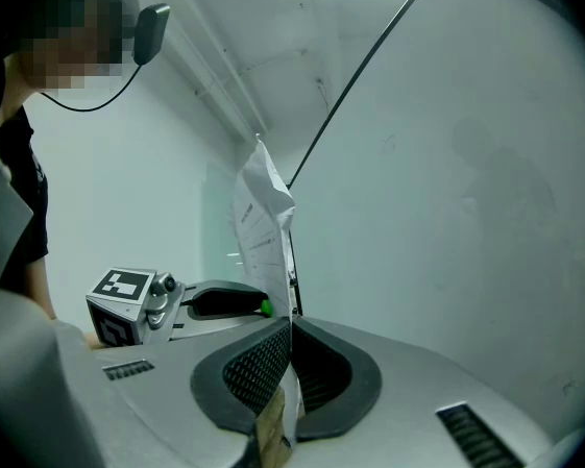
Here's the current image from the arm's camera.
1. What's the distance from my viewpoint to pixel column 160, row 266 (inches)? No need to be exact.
The camera is 34 in from pixel column 160, row 266.
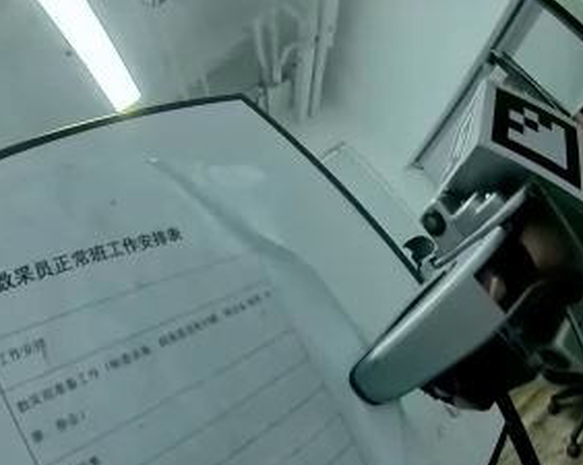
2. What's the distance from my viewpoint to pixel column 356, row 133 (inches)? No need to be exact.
The camera is 135 in from pixel column 356, row 133.
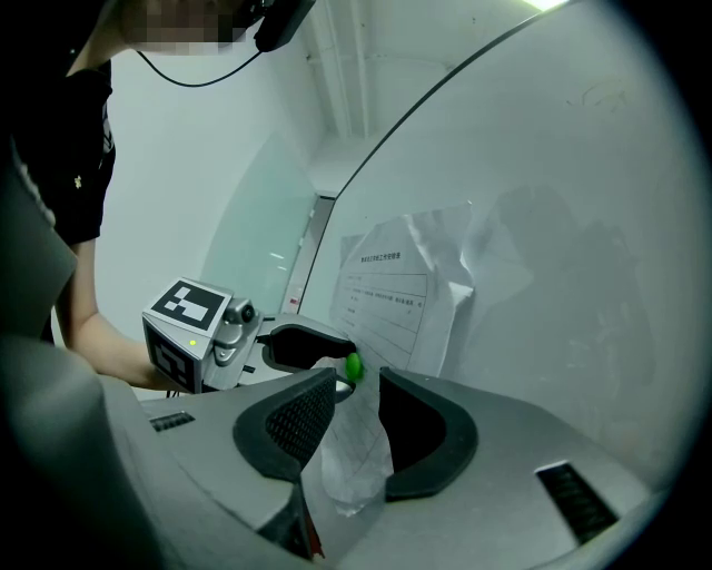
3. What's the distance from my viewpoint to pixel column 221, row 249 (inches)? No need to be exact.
The camera is 36 in from pixel column 221, row 249.
